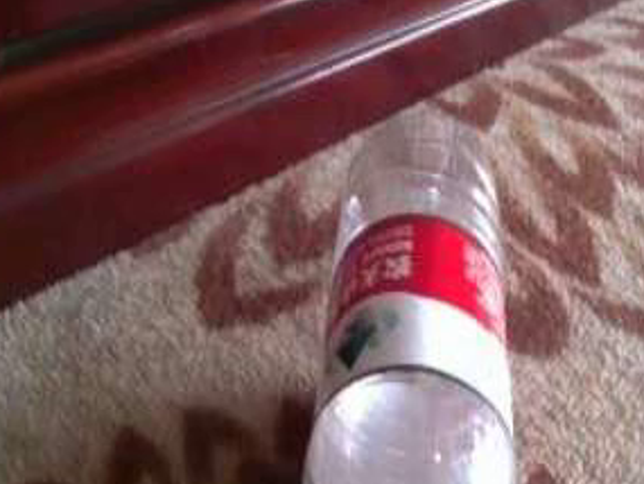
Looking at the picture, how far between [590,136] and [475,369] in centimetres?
27.0

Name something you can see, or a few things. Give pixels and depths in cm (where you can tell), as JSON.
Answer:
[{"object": "clear plastic bottle", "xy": [414, 351]}, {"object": "dark wooden cabinet", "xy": [213, 12], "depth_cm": 33.4}]

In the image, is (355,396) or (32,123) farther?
(32,123)

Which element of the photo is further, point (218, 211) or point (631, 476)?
point (218, 211)

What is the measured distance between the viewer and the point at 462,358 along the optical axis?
206 mm

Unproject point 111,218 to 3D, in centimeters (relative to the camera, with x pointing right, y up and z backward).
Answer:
(-9.1, 0.7, -32.8)

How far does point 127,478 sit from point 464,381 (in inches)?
5.02

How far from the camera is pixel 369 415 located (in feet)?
0.638

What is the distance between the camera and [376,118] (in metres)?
0.426

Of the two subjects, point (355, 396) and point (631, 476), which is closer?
point (355, 396)

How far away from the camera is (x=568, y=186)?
40.1 centimetres

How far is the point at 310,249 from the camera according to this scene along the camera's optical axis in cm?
34.9

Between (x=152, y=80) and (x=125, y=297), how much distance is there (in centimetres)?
7.0

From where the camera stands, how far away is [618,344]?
322mm

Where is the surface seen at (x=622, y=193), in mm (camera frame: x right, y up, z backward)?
(169, 20, -402)

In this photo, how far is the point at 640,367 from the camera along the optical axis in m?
0.314

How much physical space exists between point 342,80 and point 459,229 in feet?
0.539

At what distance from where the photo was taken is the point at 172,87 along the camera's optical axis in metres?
0.329
